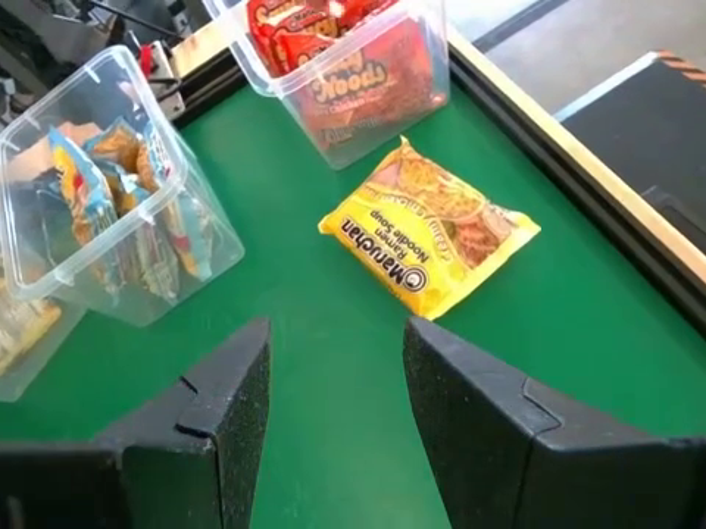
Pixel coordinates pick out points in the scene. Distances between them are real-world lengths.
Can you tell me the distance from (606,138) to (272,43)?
1124 millimetres

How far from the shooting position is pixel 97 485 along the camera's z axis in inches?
1.30

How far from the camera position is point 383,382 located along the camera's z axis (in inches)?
15.85

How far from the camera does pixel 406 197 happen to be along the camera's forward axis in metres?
0.42

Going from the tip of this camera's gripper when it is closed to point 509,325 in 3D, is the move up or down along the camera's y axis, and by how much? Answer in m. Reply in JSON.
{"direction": "down", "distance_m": 0.030}

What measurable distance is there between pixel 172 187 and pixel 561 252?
316mm

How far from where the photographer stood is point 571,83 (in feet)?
4.77

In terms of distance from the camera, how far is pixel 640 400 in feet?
1.13

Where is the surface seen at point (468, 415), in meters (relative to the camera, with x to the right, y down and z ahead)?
(0.018, 0.024, 0.078)

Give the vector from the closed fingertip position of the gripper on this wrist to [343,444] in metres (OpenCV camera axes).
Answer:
(-0.007, 0.128, 0.280)

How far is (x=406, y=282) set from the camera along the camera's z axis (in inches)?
15.88

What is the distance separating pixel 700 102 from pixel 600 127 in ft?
0.73

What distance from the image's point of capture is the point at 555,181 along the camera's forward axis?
428mm

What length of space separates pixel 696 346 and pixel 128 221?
1.385 feet

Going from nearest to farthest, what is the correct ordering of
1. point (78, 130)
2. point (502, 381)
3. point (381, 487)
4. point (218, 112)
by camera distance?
point (502, 381), point (381, 487), point (78, 130), point (218, 112)

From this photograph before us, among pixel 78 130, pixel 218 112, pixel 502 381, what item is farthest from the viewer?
pixel 218 112

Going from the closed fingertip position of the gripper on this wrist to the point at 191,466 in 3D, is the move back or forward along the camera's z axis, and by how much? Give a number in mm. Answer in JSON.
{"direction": "back", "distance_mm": 60}

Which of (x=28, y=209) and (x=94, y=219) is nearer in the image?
(x=94, y=219)

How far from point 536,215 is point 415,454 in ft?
0.73

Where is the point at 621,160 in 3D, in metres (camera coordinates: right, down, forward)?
(0.675, -0.263, 1.281)

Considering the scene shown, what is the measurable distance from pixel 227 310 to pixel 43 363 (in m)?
0.25

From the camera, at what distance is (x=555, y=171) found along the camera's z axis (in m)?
0.42

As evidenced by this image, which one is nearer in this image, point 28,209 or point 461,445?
point 461,445

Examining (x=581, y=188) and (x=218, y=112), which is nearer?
(x=581, y=188)

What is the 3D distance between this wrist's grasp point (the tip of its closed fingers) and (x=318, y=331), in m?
0.34

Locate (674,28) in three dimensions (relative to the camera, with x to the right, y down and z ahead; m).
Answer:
(0.893, -0.660, 1.426)

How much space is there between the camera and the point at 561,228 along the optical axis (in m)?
0.41
